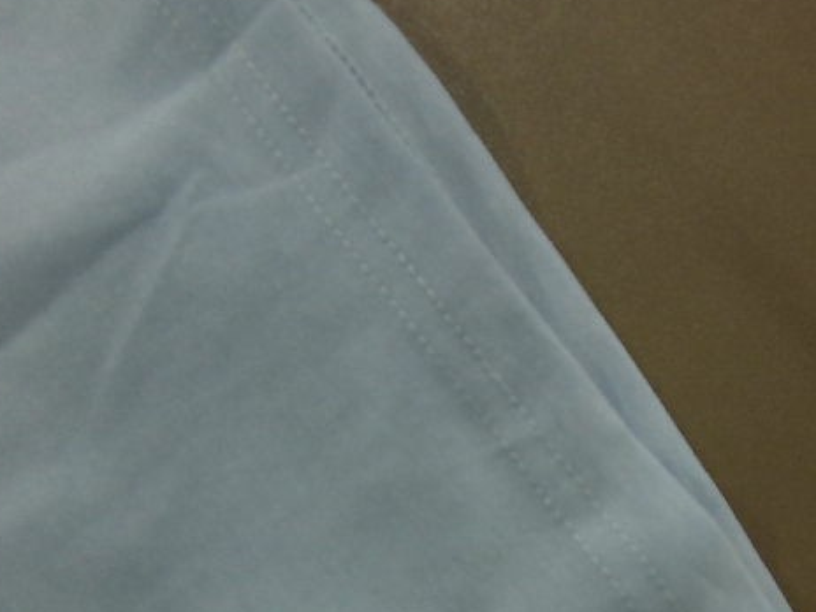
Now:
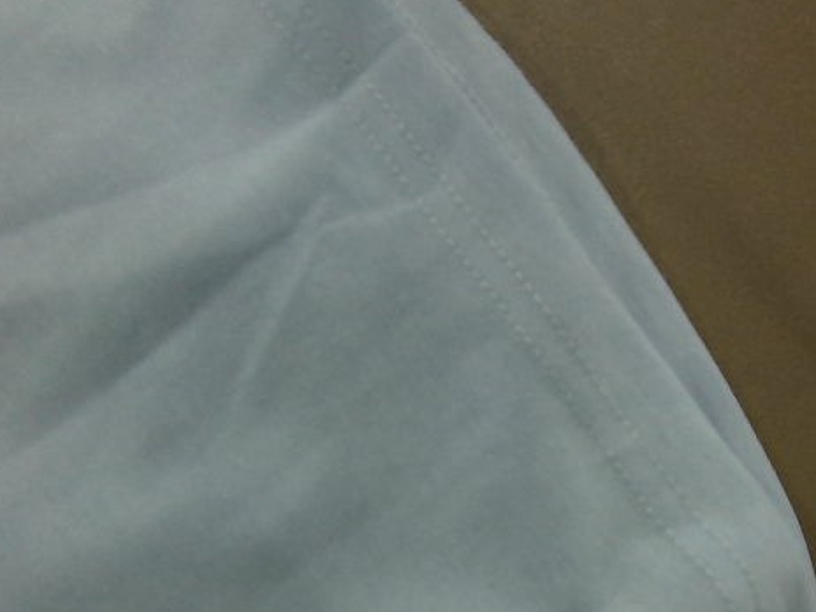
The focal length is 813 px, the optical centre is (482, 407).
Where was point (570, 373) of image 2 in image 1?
[461, 364]
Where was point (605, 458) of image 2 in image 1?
[498, 454]
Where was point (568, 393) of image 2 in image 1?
[459, 385]
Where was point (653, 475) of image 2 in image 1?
[547, 473]
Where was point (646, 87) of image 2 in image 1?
[543, 62]
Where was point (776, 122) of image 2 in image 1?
[679, 100]
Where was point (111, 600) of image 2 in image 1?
out of view
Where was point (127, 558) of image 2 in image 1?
out of view
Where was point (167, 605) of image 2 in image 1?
out of view
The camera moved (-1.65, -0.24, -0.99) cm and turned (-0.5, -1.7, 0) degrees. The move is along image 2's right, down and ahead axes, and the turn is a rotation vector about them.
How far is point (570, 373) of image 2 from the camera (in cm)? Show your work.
Same point in image 1: (461, 364)
Lens distortion: small
Without the rotation = (461, 364) rotated by (0.5, 1.7, 0) degrees = (485, 357)
Shift in x = 485 - 570 = -85 px
Pixels from centre = 485 - 482 = 3 px
Depth = (focal length * move right - pixels from centre * move ahead) / shift = (813 * (-1.65) - 3 * (-0.99)) / (-85) = (-1341.45 - (-2.97)) / (-85) = -1338.48 / (-85) = 15.7 cm
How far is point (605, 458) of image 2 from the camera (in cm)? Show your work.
Same point in image 1: (498, 454)
Lens distortion: small
Without the rotation = (498, 454) rotated by (0.5, 1.7, 0) degrees = (522, 447)
Shift in x = 522 - 605 = -83 px
Pixels from centre = 522 - 482 = 40 px
Depth = (focal length * move right - pixels from centre * move ahead) / shift = (813 * (-1.65) - 40 * (-0.99)) / (-83) = (-1341.45 - (-39.6)) / (-83) = -1301.85 / (-83) = 15.7 cm
